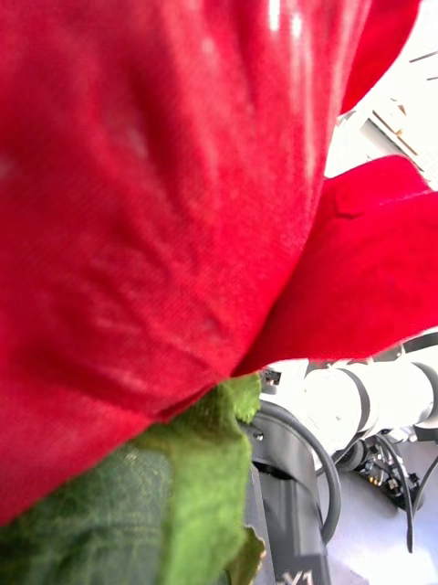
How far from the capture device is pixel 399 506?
82.80 inches

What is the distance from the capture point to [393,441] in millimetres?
2196

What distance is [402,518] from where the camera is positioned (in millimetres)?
2075

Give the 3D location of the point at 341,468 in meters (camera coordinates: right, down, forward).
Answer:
(0.697, 0.984, 1.987)

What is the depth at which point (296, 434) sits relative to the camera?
221 millimetres

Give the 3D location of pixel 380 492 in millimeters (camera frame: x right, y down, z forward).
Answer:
(980, 1195, 2119)

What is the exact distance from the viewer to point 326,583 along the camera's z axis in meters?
0.146

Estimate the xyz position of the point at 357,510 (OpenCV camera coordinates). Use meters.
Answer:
(0.744, 1.157, 1.879)

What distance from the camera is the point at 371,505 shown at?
1980 mm

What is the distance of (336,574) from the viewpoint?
1511 millimetres

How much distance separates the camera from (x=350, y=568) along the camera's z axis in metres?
1.583

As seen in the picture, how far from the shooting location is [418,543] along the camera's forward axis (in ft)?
6.566
